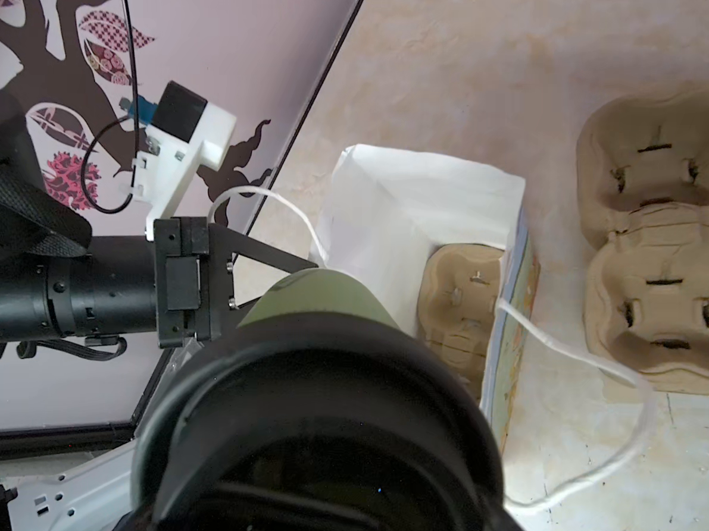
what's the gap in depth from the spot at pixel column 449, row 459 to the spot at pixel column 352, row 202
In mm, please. Close to 228 mm.
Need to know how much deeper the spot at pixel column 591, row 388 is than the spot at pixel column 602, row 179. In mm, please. It's 70 mm deeper.
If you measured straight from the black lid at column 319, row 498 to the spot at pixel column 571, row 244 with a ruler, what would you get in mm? Around 456 mm.
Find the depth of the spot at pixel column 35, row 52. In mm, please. About 441 mm from the camera.
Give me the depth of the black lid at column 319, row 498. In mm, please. The black lid at column 319, row 498 sits about 76 mm away.
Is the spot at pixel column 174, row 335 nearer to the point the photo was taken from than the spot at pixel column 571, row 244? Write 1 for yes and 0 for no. 1
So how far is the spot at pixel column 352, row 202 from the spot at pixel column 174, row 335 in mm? Roughly 160 mm in a straight line.
